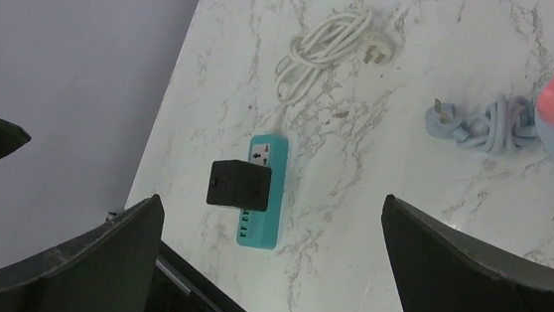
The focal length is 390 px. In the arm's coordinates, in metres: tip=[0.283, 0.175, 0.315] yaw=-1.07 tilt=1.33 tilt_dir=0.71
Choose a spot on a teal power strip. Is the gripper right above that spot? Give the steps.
Teal power strip: pixel (257, 231)
Where the gripper would land: (486, 263)
Offset right in the image ≈ -0.267 m
Offset up in the image ≈ 0.062 m
Image right, in the arm's axes = (cos(yaw), sin(yaw)) = (cos(-1.07), sin(-1.07)) = (0.480, -0.877)
Image up, in the arm's axes = (-sin(yaw), cos(yaw)) = (0.877, 0.480)
Move = offset right × image right + offset up × image up = -0.267 × (0.480, -0.877) + 0.062 × (0.877, 0.480) = (-0.074, 0.264) m
Goal = tip + move = (0.283, 0.175) + (-0.074, 0.264) = (0.209, 0.439) m
Distance to move = √((-0.074)² + 0.264²) = 0.274 m
Lined up (within 0.02 m)? 0.274 ≥ 0.02, so no
